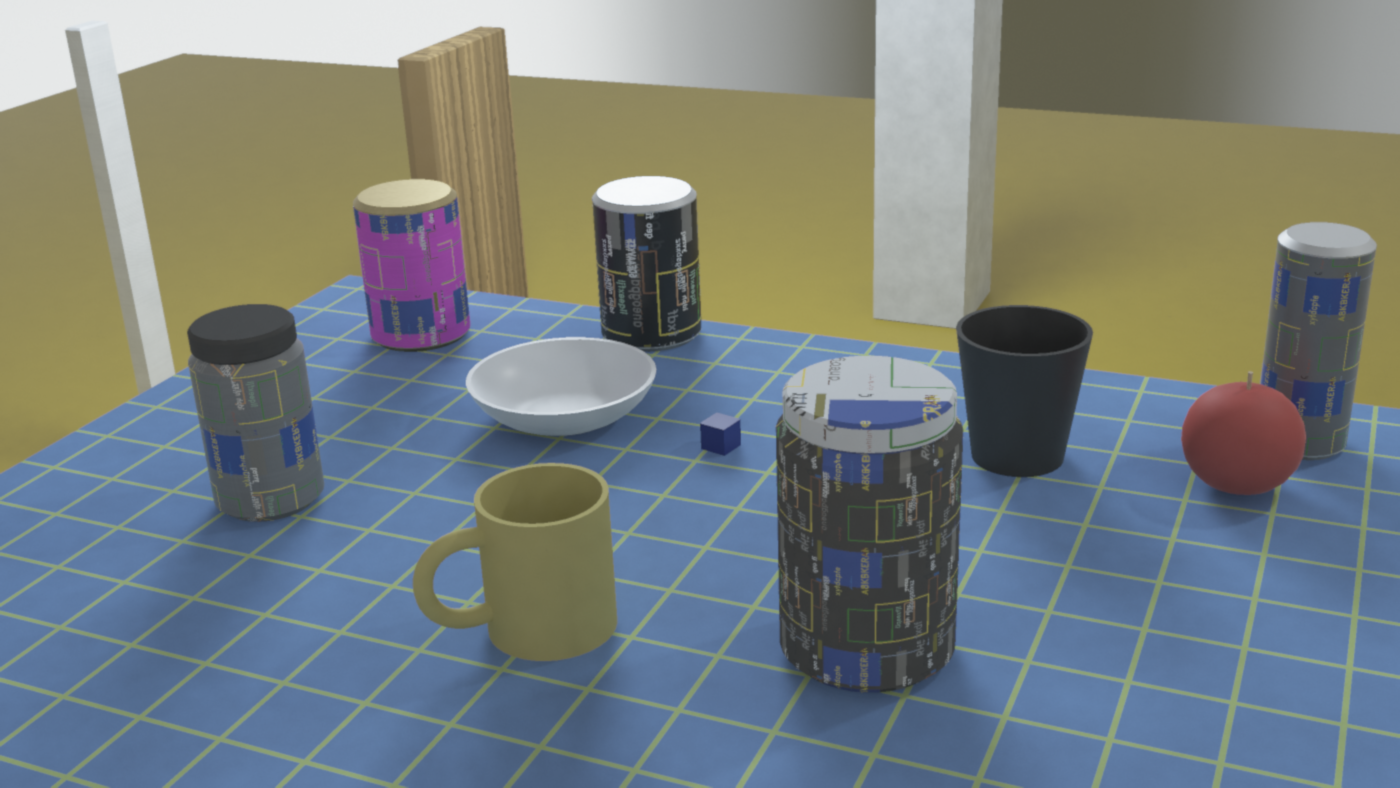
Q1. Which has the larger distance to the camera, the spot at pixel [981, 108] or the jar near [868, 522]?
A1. spot at pixel [981, 108]

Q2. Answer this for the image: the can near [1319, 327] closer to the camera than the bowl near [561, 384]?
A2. Yes

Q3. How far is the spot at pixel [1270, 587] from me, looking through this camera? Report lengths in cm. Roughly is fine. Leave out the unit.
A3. 81

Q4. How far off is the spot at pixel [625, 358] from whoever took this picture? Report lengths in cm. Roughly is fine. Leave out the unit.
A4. 106

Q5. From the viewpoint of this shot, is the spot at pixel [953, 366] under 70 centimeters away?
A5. No

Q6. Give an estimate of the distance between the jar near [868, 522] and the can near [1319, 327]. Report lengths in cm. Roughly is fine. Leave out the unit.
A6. 36

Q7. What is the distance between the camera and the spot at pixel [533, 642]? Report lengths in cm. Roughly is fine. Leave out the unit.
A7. 77

